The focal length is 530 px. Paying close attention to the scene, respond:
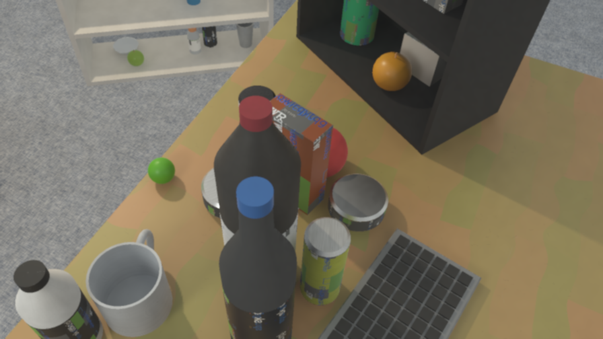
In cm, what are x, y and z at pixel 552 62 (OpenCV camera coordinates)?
(101.1, -43.2, 211.6)

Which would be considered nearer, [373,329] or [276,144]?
[276,144]

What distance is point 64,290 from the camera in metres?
0.55

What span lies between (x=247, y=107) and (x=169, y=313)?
334mm

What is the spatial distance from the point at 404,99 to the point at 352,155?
6.26 inches

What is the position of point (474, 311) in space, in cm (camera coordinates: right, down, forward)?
(22.6, 18.6, 68.9)

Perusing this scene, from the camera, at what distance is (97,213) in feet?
5.17

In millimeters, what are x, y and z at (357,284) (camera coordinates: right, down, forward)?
(74, 151, 692)

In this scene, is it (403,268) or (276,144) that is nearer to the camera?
(276,144)

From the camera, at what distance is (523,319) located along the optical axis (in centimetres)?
68.4

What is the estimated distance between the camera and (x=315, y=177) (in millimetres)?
715

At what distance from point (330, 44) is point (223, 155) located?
1.848ft

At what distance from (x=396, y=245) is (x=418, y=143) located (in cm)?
20.3

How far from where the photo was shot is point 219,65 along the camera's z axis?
6.535ft

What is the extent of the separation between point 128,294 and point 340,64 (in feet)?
1.80

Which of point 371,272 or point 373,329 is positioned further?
point 371,272

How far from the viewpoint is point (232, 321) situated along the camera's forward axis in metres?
0.56

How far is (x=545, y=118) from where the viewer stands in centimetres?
92.0

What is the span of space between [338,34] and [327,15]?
44 mm

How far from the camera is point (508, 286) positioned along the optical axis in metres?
0.71

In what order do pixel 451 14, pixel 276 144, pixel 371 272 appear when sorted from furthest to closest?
pixel 451 14 → pixel 371 272 → pixel 276 144

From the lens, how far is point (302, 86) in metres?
0.94

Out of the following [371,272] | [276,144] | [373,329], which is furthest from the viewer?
[371,272]
